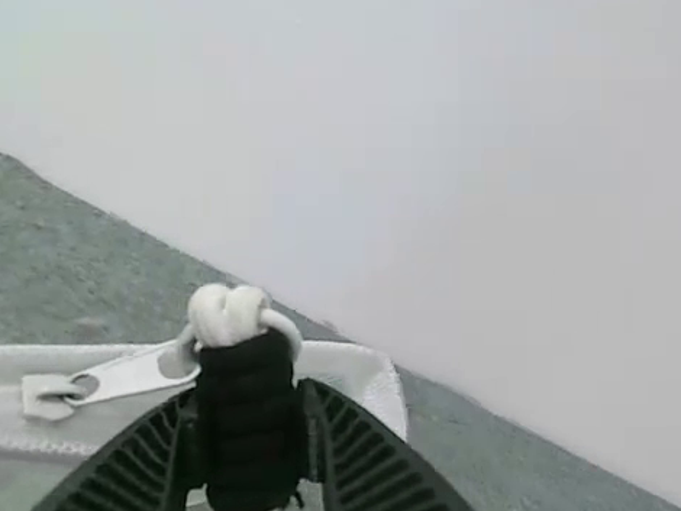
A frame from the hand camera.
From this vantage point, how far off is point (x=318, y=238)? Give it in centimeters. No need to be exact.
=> 50 centimeters
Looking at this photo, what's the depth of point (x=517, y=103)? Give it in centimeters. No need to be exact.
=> 43 centimeters
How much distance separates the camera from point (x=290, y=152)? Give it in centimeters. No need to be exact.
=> 48 centimeters
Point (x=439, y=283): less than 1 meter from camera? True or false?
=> true
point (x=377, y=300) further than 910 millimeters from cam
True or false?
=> false
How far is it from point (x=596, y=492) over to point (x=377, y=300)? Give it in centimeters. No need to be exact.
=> 21 centimeters
